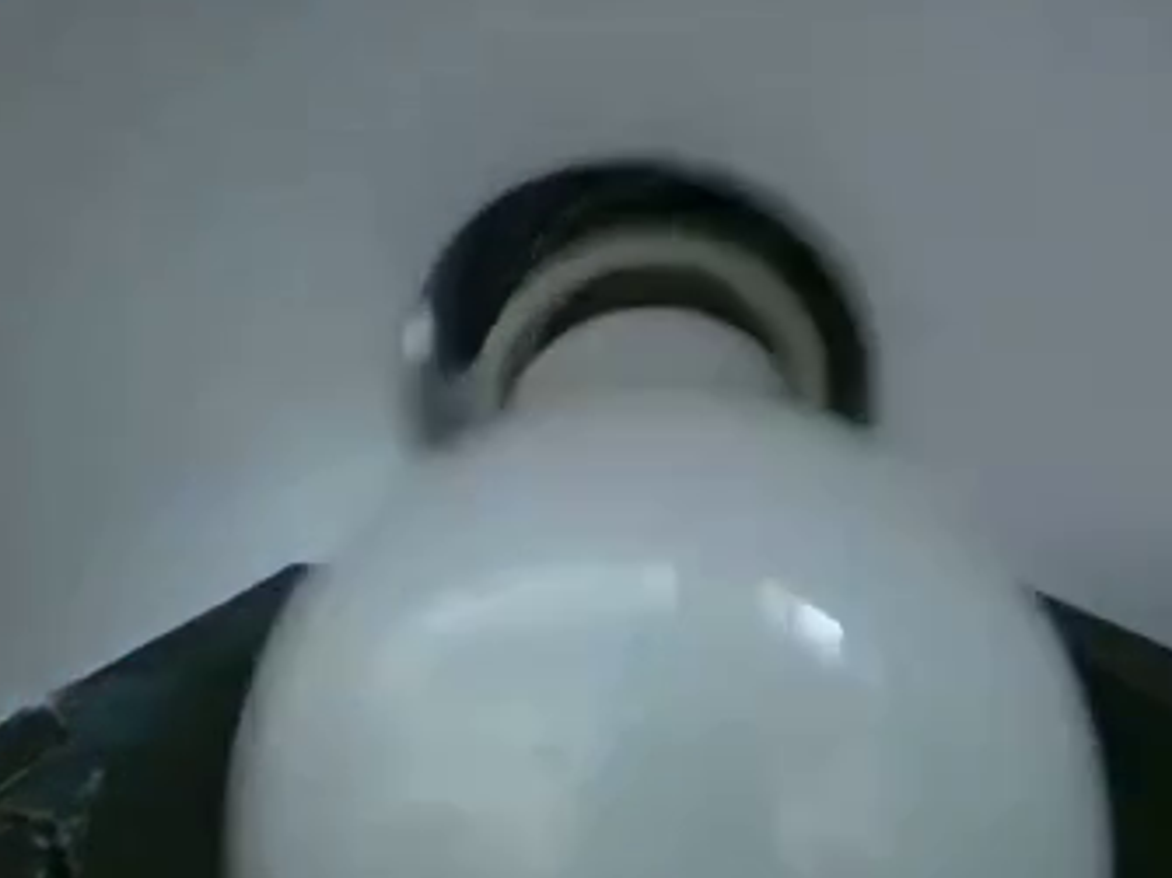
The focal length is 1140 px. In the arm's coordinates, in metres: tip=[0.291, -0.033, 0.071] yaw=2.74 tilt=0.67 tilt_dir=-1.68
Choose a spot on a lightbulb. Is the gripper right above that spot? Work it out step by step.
Lightbulb: pixel (655, 739)
Spot straight below the gripper: (665, 631)
Offset right in the picture ~ 0.004 m
Offset up in the picture ~ -0.011 m
Picture right, in the arm's axes = (cos(yaw), sin(yaw)) = (cos(2.74), sin(2.74)) = (-0.920, 0.391)
Picture up, in the arm's axes = (-sin(yaw), cos(yaw)) = (-0.391, -0.920)
Move = offset right * picture right + offset up * picture up = 0.004 * (-0.920, 0.391) + (-0.011) * (-0.391, -0.920) = (0.001, 0.012) m
Target = tip + move = (0.291, -0.033) + (0.001, 0.012) = (0.292, -0.021) m
Distance to move = sqrt(0.001**2 + 0.012**2) = 0.012 m
Lined up (within 0.02 m)? 0.012 < 0.02, so yes
